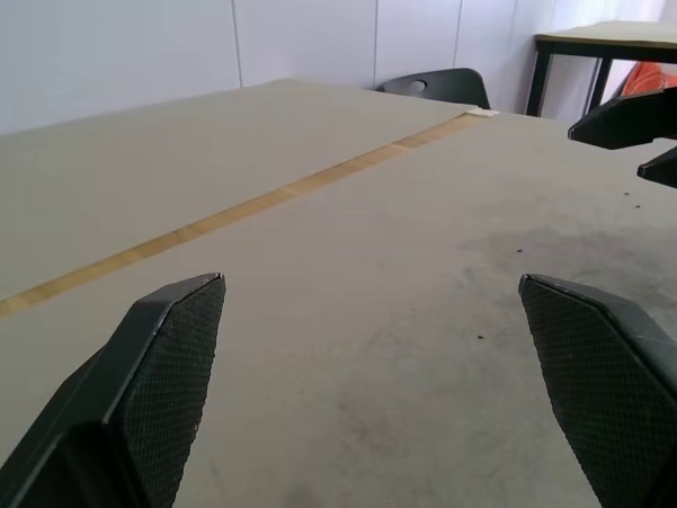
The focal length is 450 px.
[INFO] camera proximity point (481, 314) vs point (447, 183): point (481, 314)
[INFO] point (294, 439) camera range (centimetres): 15.9
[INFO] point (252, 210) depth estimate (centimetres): 33.1
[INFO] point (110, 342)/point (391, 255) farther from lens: point (391, 255)
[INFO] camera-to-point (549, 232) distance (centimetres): 29.2
